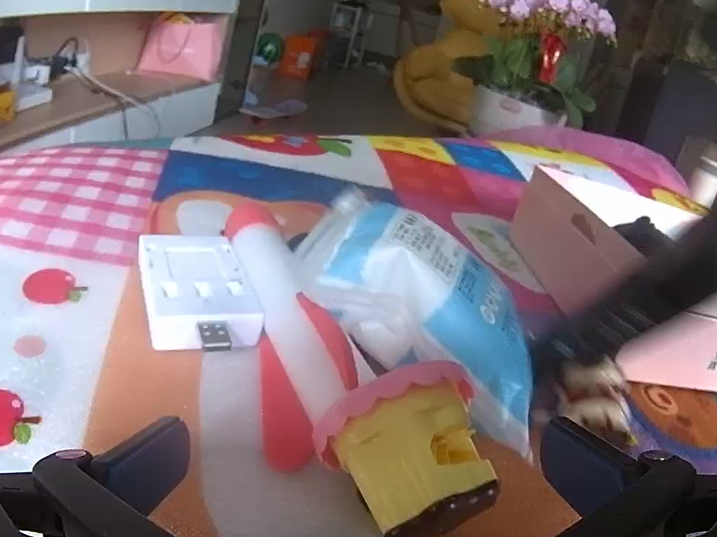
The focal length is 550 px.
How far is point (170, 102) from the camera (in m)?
1.872
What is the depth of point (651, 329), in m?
0.163
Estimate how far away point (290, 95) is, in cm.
330.3
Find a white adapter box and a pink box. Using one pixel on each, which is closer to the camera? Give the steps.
White adapter box: pixel (199, 295), depth ≈ 22.9 cm
Pink box: pixel (563, 235), depth ≈ 35.4 cm
Comparison: 22.9 < 35.4
Closer to the camera: white adapter box
